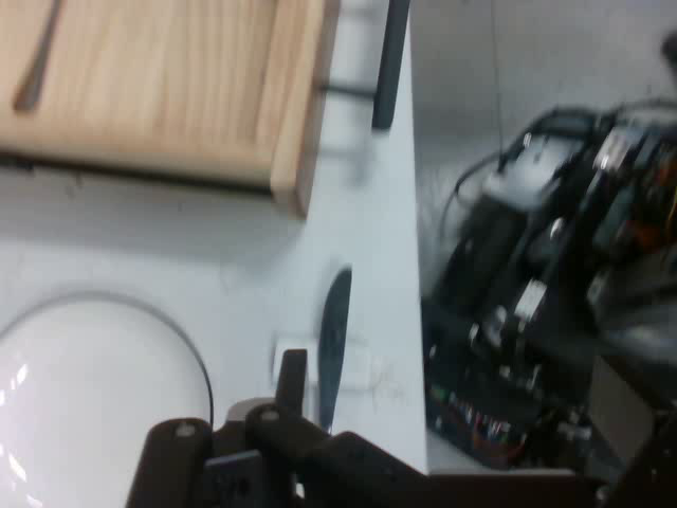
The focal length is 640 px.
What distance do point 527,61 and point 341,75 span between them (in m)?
0.778

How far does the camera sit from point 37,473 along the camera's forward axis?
46.8 centimetres

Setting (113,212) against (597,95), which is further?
(597,95)

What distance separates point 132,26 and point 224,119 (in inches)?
4.46

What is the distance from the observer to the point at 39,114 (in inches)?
20.26

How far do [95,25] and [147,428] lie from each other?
0.325 metres

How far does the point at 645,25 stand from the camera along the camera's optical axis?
1188 mm

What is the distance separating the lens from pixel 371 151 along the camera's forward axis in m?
0.507

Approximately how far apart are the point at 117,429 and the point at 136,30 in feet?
1.038

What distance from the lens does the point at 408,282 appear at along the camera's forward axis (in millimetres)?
488

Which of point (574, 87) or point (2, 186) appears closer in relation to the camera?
point (2, 186)

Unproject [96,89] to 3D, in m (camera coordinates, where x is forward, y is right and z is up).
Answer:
(0.517, -0.194, 0.131)

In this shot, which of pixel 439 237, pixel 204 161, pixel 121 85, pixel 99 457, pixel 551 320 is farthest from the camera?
pixel 439 237

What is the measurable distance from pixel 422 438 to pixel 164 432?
372 millimetres

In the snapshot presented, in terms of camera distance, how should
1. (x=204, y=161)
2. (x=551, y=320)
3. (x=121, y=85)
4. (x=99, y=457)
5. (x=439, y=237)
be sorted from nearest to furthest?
(x=204, y=161) < (x=99, y=457) < (x=121, y=85) < (x=551, y=320) < (x=439, y=237)

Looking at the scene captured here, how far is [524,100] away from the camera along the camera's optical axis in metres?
1.166

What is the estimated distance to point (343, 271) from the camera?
0.484 metres

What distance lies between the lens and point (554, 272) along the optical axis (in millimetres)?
786

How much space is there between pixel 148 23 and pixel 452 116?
2.404 feet

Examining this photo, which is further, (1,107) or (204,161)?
(1,107)

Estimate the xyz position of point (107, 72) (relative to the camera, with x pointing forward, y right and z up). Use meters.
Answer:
(0.520, -0.187, 0.146)

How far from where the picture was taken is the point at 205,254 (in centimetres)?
49.7

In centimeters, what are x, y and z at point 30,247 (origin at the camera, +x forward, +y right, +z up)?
(50.2, -24.0, 0.5)
